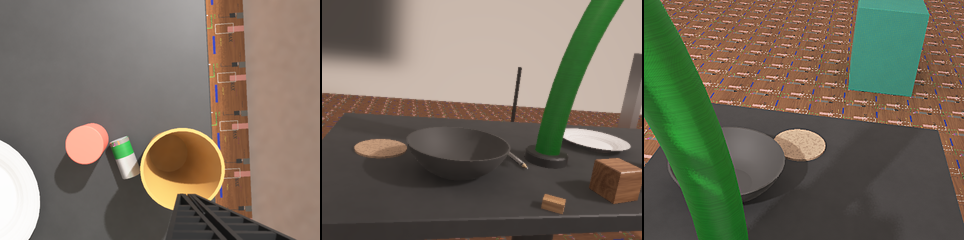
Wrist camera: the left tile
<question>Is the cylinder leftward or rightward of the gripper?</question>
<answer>left</answer>
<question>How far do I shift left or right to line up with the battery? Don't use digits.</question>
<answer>left thirty-two millimetres</answer>
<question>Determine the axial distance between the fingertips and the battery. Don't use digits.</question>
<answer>one hundred eighty-six millimetres</answer>
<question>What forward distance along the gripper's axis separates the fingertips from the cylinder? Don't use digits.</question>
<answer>one hundred fifty millimetres</answer>
